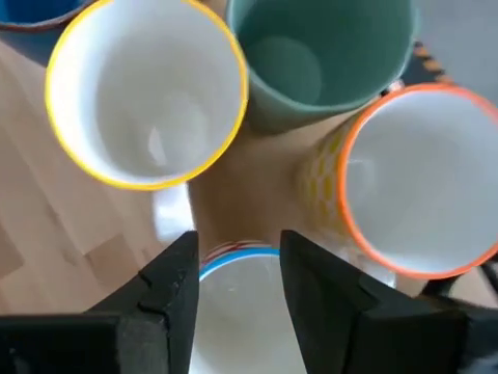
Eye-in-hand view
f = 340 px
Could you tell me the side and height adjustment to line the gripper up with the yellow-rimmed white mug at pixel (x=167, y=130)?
left 1.7 inches / up 0.4 inches

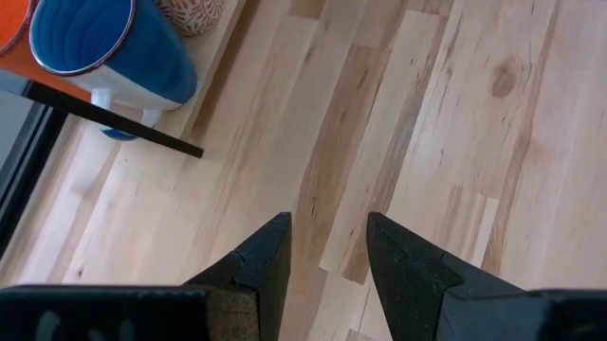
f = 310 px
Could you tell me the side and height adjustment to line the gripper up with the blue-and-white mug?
left 6.9 inches / up 2.8 inches

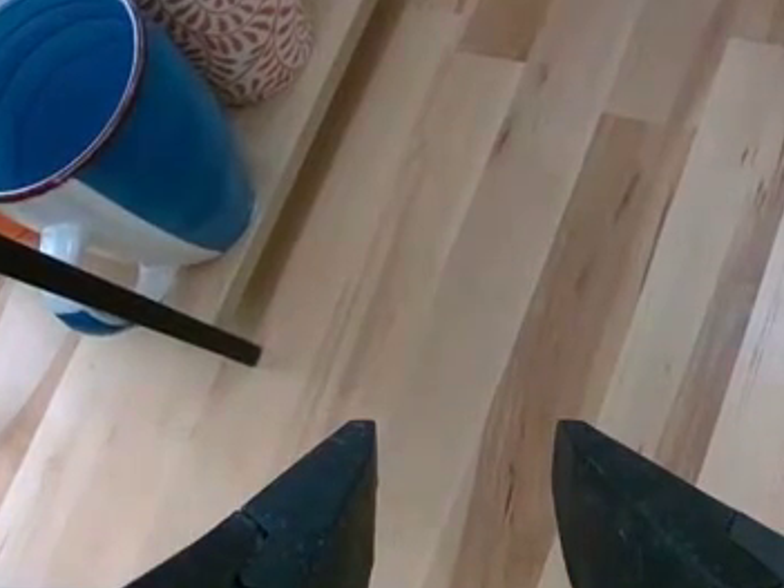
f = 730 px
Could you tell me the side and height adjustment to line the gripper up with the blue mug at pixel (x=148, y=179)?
left 4.0 inches / up 0.7 inches

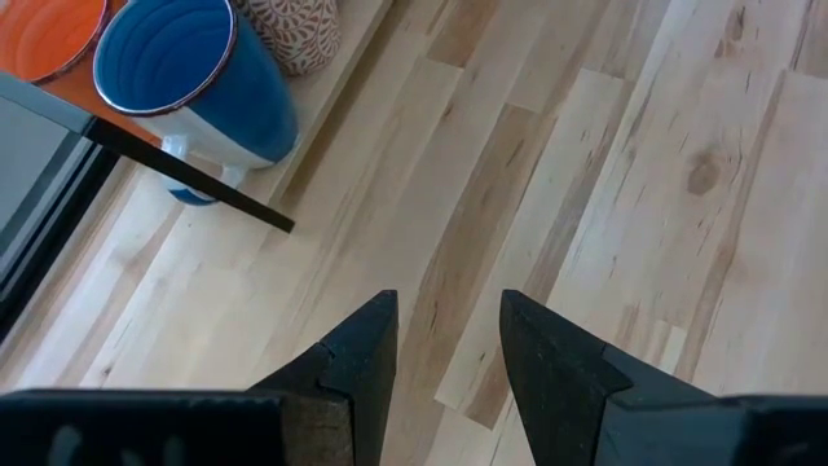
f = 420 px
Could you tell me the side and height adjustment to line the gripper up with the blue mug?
left 6.1 inches / up 2.4 inches

